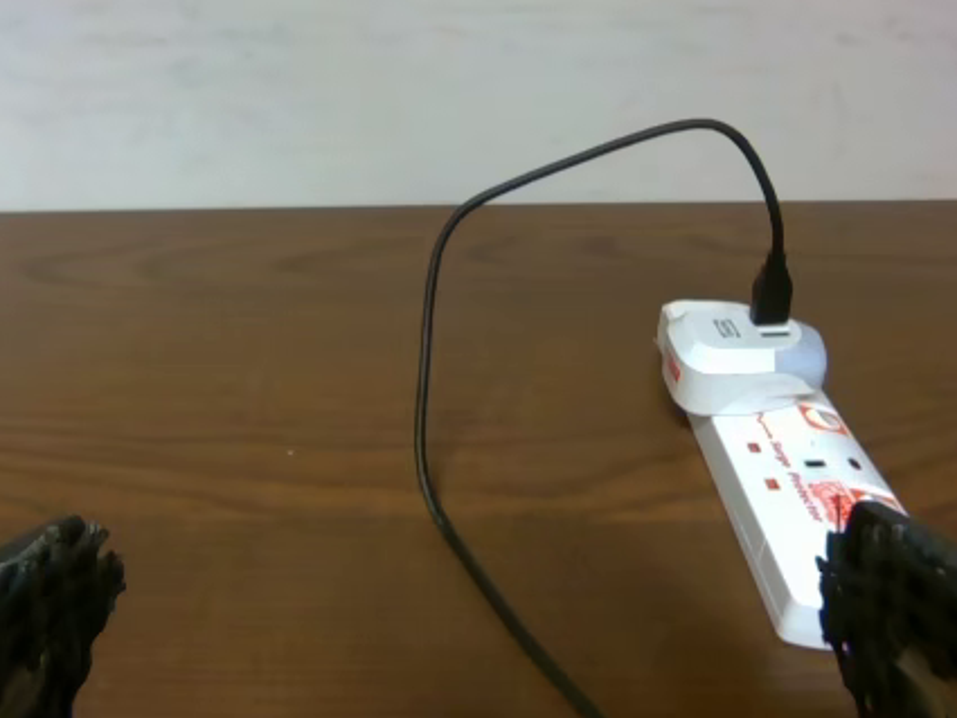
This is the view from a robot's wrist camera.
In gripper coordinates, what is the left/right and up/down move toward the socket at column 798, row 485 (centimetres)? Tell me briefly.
Move 13.8 centimetres right and 11.3 centimetres down.
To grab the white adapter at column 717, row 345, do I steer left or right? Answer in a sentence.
The lateral correction needed for the white adapter at column 717, row 345 is to the right.
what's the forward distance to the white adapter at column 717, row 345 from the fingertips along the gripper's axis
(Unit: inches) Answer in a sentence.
In the gripper's forward direction, the gap from the tips to the white adapter at column 717, row 345 measures 8.9 inches.
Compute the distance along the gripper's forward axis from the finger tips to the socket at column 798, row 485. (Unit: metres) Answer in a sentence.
The socket at column 798, row 485 lies ahead of the gripper tips, along the gripper axis, by 0.167 metres.
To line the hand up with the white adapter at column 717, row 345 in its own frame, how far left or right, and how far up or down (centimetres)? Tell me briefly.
Shift 11.9 centimetres right and 8.0 centimetres down.
